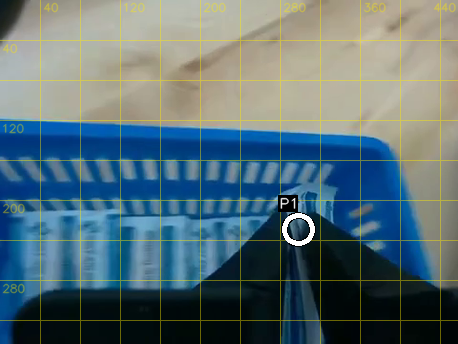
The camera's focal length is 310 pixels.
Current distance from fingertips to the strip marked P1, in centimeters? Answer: Something like 0.6 centimetres.
